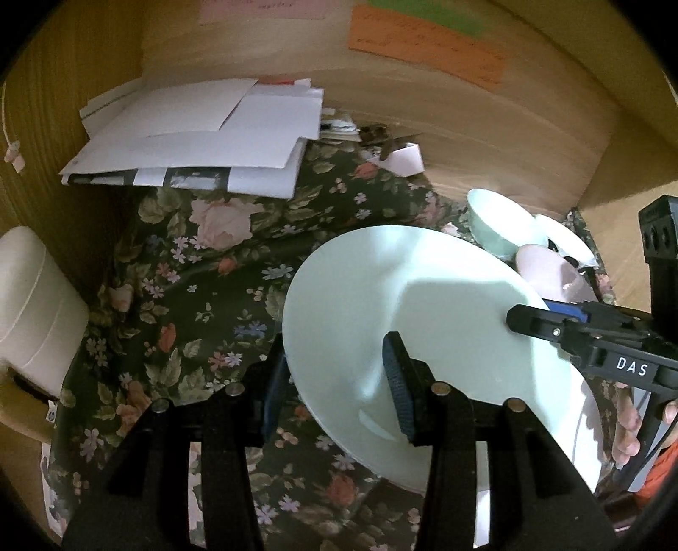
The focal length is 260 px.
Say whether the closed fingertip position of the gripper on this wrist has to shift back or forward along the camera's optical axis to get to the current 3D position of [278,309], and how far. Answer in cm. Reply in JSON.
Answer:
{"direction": "forward", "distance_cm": 8.3}

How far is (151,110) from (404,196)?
0.266 metres

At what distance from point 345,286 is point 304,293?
0.027 meters

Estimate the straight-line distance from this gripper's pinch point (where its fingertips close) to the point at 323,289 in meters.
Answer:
0.028

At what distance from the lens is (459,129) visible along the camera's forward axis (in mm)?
292

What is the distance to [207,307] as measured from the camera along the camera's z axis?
0.199m

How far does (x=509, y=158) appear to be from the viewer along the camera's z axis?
0.319m

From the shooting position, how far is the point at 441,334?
0.486ft

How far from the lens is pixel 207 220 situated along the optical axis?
18.9cm

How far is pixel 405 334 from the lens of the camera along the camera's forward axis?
0.145m

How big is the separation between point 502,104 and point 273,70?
0.307 metres

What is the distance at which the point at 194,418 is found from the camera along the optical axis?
0.207 ft

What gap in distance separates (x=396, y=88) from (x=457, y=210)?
0.197 metres

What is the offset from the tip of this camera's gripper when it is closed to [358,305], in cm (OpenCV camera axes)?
(1.1, -1.7, 1.3)

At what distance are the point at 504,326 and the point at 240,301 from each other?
0.688 ft

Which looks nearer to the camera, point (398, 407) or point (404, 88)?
point (398, 407)

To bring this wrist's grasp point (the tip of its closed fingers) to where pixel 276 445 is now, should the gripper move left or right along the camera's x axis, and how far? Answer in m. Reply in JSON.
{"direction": "left", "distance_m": 0.041}

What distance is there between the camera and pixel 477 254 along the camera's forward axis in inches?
7.31

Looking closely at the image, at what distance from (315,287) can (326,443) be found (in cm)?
10.7

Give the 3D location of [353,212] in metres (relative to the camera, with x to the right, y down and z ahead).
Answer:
(0.014, -0.057, 0.239)

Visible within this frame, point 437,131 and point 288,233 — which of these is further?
point 437,131

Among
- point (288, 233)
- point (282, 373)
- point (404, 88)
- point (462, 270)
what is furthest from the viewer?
point (404, 88)

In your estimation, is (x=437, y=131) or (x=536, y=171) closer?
(x=437, y=131)

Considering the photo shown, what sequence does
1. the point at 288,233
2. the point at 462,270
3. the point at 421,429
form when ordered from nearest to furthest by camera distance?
the point at 421,429 < the point at 462,270 < the point at 288,233

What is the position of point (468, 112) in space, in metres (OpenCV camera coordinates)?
(0.175, -0.218, 0.271)

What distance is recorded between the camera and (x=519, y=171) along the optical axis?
33.5 cm

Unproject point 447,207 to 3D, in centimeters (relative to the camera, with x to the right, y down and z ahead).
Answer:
(14.9, -8.9, 32.6)
